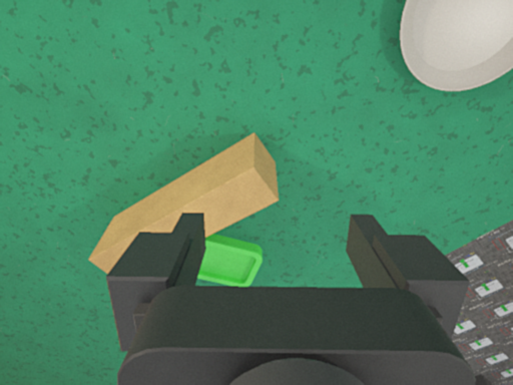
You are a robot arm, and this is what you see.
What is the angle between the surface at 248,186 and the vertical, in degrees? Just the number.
90
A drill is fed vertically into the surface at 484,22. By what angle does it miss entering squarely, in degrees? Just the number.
0
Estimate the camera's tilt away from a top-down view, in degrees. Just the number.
35
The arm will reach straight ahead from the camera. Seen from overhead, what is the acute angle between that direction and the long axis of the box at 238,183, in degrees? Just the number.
57
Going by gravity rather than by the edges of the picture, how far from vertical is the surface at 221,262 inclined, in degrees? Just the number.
90
